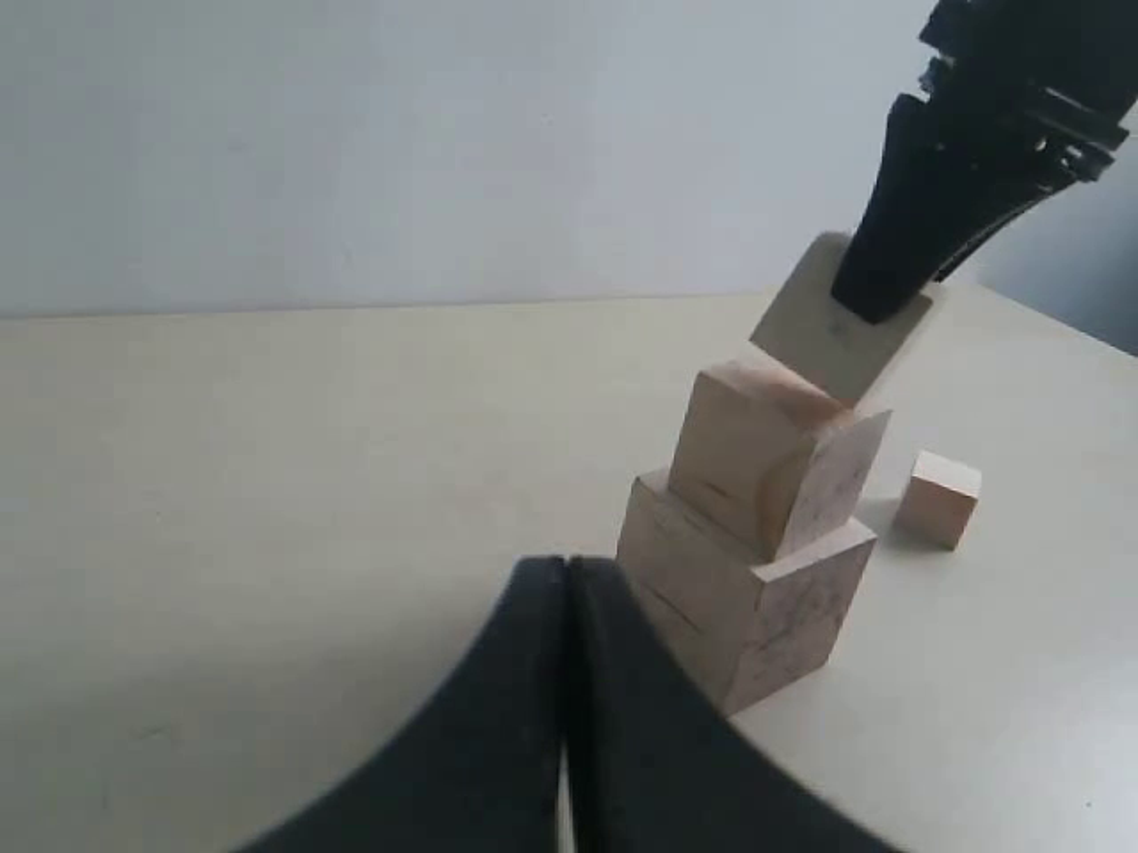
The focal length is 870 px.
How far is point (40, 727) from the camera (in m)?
0.33
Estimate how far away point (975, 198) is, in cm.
28.3
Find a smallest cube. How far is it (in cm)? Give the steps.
Location: (943, 493)
Opposite edges: (924, 537), (954, 461)
Apparent size = √((954 - 924)² + (537 - 461)²) = 82 px
Real size ≈ 5.1 cm
Depth = focal length · real size / apparent size = 870 · 5.1 / 82 = 54.1 cm
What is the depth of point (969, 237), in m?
0.29
